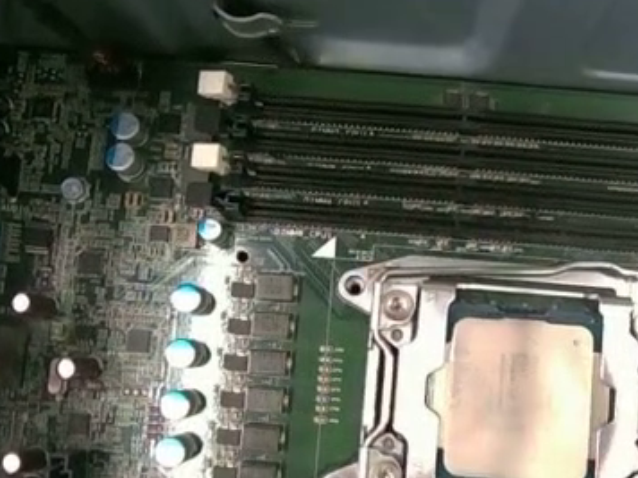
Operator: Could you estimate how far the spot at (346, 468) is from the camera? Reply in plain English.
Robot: I'd estimate 19 cm.
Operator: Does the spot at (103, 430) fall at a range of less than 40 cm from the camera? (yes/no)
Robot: yes
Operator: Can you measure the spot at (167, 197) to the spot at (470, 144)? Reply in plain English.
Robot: Straight line: 9 cm.
